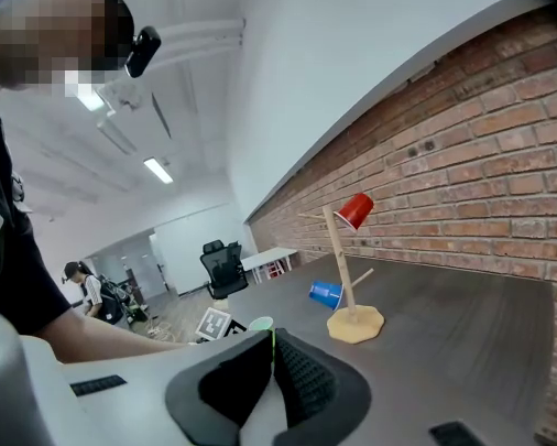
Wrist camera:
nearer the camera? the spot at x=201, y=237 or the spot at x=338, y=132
The spot at x=338, y=132.

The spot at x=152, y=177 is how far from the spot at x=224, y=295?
About 3.90 meters.

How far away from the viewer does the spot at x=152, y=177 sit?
About 3.87 meters.

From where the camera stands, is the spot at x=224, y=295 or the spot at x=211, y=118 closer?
The spot at x=224, y=295.

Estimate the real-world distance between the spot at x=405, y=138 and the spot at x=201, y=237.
About 4.66 meters.

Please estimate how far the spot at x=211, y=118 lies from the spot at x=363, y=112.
About 2.81 meters.

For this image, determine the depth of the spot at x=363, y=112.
About 0.65 meters.

